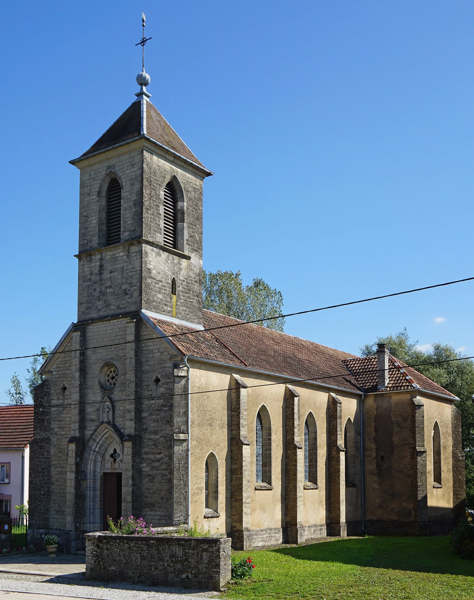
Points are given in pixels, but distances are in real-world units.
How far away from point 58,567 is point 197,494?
16.8ft

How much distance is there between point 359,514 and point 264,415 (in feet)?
32.1

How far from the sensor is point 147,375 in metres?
23.6

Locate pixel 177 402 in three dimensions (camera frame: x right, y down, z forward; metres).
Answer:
(-2.12, 3.65, 22.22)

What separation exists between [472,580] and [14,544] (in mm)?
18305

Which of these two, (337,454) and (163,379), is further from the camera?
(337,454)

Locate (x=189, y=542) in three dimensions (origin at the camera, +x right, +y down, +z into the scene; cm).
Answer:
(-126, 641, 1653)

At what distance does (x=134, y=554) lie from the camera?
17.3 m

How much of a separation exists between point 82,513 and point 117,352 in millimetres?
6326

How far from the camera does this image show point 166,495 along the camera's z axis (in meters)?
21.8

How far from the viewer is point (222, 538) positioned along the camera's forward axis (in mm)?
16312

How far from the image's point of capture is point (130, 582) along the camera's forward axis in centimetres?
1708

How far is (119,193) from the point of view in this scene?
26.4 m

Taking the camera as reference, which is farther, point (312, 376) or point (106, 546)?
point (312, 376)

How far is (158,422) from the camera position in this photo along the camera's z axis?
22.8m

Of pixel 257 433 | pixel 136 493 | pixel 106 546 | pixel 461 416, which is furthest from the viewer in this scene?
pixel 461 416

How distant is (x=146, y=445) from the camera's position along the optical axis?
22906 millimetres

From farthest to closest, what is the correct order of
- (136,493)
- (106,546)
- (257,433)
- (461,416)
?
(461,416) → (257,433) → (136,493) → (106,546)

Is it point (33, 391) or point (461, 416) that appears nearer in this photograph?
point (33, 391)

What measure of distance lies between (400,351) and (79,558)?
117 feet

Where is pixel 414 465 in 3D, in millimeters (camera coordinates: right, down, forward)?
(8999, 8366, 31641)

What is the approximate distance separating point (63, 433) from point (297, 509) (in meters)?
10.4

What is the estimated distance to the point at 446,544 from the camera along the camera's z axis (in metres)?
25.1
